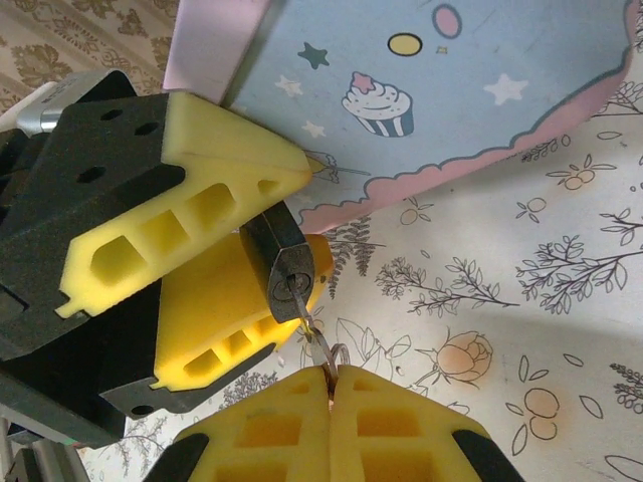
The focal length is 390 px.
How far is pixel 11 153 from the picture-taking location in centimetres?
10.5

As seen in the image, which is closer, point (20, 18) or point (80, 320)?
point (80, 320)

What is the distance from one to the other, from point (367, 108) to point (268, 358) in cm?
14.5

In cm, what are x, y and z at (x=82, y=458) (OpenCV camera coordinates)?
(-18.3, 16.5, 29.4)

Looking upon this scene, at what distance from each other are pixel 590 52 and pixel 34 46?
0.710 metres

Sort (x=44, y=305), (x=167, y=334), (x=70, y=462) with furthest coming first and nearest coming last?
(x=70, y=462) → (x=167, y=334) → (x=44, y=305)

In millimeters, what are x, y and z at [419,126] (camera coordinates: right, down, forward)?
(21, -25, 85)

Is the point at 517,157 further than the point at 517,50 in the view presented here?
Yes

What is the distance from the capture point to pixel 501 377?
11.9cm

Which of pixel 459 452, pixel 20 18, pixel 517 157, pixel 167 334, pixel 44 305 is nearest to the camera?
pixel 459 452

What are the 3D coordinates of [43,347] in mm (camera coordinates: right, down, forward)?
(-70, 27, 96)

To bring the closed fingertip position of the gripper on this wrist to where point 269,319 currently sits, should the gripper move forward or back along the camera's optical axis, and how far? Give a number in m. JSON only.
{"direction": "forward", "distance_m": 0.031}

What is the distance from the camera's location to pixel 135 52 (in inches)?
25.07

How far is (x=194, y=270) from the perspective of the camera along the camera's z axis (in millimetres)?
127

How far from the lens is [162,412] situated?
0.244 meters

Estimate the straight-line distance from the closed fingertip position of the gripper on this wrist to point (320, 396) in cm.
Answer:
1.8

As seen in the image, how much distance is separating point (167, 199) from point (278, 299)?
0.040 meters

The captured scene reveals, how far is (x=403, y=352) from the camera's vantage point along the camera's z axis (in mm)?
146

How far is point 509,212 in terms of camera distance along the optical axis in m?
0.140

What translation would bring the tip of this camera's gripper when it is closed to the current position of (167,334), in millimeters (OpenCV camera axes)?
(-47, -8, 20)

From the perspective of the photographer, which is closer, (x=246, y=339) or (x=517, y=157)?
(x=246, y=339)

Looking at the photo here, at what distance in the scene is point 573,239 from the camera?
12.1cm

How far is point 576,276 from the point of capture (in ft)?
0.381

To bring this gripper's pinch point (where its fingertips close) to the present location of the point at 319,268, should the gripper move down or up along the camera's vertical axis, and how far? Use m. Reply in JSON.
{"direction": "up", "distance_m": 0.027}

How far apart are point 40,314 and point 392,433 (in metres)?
0.074
